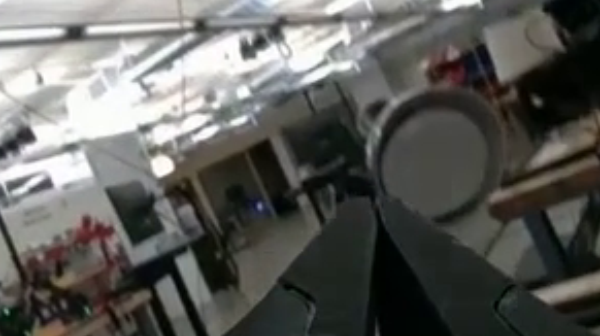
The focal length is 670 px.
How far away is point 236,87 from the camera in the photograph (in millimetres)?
5097

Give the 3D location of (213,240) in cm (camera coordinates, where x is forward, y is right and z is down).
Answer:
(482.7, -61.1, 50.4)

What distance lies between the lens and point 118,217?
4.09 meters

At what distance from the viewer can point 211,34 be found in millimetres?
4956

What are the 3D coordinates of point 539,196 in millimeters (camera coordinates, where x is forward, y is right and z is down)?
(1628, 588, 70)

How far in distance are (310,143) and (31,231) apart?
1.99 metres

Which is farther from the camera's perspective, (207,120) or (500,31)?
(207,120)

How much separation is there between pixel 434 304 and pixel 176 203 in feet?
14.64

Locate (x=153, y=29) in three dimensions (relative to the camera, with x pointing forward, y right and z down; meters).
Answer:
(4.609, -1.012, -0.962)

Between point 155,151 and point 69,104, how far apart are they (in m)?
0.71

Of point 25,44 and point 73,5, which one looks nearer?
point 25,44

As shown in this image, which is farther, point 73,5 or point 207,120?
point 207,120

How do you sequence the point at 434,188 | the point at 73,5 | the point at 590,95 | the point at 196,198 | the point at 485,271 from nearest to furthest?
the point at 485,271, the point at 434,188, the point at 590,95, the point at 73,5, the point at 196,198

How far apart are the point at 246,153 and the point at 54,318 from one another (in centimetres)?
182.5

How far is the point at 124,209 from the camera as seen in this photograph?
13.559 ft

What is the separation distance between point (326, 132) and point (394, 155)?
448.0 cm

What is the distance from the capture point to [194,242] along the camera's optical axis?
4344mm

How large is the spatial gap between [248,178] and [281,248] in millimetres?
566

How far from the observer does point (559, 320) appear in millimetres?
67

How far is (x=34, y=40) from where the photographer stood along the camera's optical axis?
3.92m

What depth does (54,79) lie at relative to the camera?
4.85 meters

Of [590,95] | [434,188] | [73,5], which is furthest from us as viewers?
[73,5]

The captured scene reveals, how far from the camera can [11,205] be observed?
4300mm
